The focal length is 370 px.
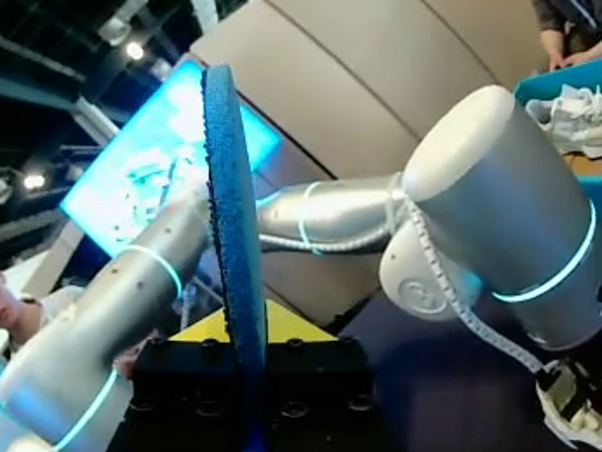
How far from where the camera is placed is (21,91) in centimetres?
420.9

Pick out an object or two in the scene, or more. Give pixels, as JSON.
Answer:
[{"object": "insole", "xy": [230, 245]}]

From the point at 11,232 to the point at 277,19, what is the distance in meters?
6.772

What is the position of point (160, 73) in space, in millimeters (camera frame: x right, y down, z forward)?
(-2851, -3088, 6655)

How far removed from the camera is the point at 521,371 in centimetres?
46.2

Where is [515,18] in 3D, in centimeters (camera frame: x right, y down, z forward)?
(164.7, -141.3, 203.5)

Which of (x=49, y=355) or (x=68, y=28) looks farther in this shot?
(x=68, y=28)

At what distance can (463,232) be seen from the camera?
0.662 ft

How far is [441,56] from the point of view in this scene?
2206 mm

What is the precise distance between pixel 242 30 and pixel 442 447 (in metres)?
2.112

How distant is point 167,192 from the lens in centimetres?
173.2

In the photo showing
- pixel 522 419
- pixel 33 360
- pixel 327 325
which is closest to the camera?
pixel 33 360

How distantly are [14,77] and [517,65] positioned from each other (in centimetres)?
654.7

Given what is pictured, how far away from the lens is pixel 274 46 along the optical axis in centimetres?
194.7

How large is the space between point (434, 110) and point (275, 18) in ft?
3.950

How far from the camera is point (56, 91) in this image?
508.9 centimetres

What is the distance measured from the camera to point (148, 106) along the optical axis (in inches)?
64.41

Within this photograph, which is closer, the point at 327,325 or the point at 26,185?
the point at 327,325
